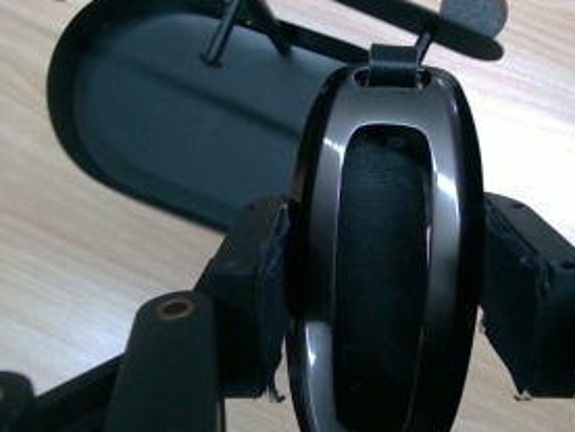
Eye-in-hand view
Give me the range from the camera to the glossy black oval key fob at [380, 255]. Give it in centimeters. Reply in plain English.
Roughly 9.1cm from the viewpoint.

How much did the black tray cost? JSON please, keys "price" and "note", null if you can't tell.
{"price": null, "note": "The photo doesn't show what the tray cost."}

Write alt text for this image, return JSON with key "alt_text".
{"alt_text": "A glossy dark oval object with a strap loop at one end, between two black gripper jaws, above a light wood-grain surface with a black rounded tray."}

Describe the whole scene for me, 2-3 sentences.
Two black gripper jaws with worn, ragged-edged pads sit on either side of a glossy dark oval item that looks like a key fob, with a dark textured center and a strap loop at its top. Behind it, a black tray with rounded ends and thin black posts rests on a light wood-grain surface. Part of a black bar and a grey round piece show at the top right.

